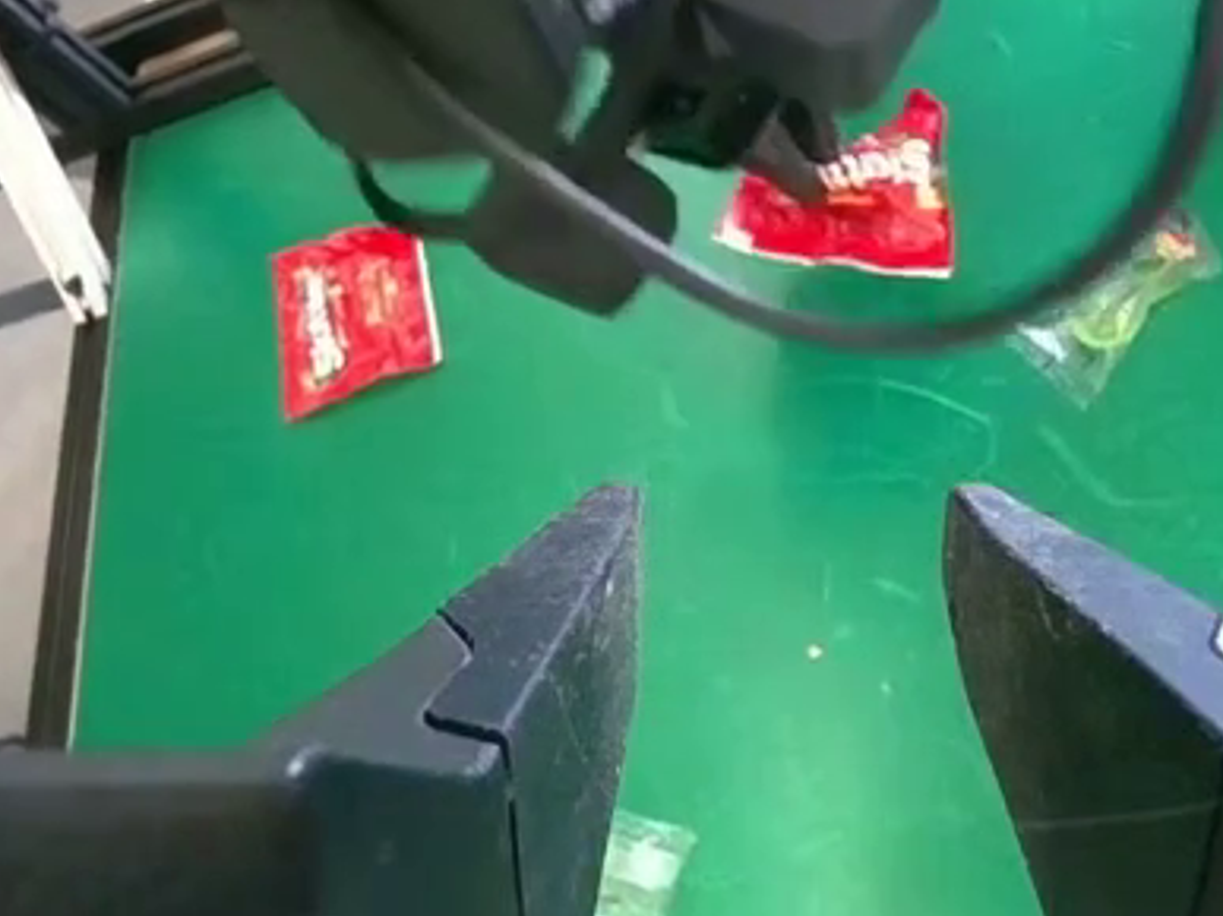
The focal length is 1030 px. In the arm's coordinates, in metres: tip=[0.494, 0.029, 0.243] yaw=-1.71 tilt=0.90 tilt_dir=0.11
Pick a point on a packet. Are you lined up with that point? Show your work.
Packet: at (358, 323)
Spot straight below the gripper: (994, 792)
Offset right in the picture ≈ -0.241 m
Offset up in the picture ≈ 0.192 m
Picture right, in the arm's axes = (cos(yaw), sin(yaw)) = (cos(-1.71), sin(-1.71)) = (-0.139, -0.990)
Picture up, in the arm's axes = (-sin(yaw), cos(yaw)) = (0.990, -0.139)
Move = offset right × picture right + offset up × picture up = -0.241 × (-0.139, -0.990) + 0.192 × (0.990, -0.139) = (0.224, 0.212) m
Goal = tip + move = (0.494, 0.029) + (0.224, 0.212) = (0.718, 0.241) m
Distance to move = √(0.224² + 0.212²) = 0.308 m
Lined up (within 0.02 m)? 0.308 ≥ 0.02, so no
